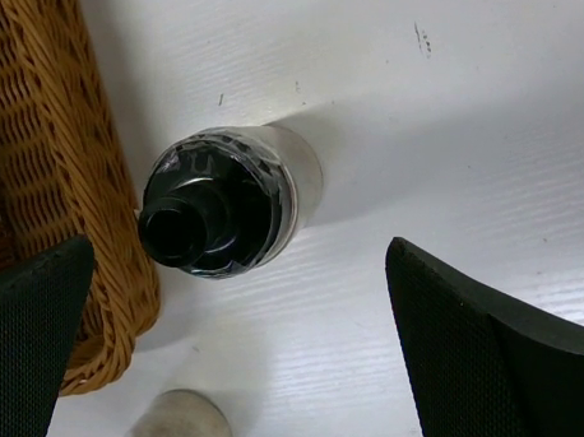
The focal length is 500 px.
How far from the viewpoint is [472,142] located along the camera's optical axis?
27.0 centimetres

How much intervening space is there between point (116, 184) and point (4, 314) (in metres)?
0.211

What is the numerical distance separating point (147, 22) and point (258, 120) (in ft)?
0.305

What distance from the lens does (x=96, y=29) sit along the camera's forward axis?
30.2 cm

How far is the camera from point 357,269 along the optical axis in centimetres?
29.6

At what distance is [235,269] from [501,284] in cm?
16.1

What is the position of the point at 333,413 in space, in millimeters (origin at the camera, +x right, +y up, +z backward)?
(25, -119, -317)

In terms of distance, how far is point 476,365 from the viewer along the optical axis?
9.1 centimetres

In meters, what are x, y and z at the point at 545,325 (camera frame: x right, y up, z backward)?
(0.041, -0.017, -0.086)

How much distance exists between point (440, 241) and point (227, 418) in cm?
17.8

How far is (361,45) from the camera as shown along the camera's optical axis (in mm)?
272

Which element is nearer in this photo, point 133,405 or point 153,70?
point 153,70

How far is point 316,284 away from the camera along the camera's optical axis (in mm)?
303

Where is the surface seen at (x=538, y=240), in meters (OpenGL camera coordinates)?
(0.130, -0.011, -0.273)

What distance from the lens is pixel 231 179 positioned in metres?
0.186

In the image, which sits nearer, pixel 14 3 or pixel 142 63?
pixel 14 3

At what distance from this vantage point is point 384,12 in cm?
26.6

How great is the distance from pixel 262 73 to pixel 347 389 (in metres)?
0.196

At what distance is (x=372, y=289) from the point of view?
0.297 meters

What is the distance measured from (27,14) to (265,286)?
7.93 inches

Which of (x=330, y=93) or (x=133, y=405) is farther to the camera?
(x=133, y=405)

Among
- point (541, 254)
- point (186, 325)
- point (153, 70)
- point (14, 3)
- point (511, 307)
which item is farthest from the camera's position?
point (186, 325)

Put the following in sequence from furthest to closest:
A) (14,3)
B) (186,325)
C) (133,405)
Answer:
(133,405)
(186,325)
(14,3)
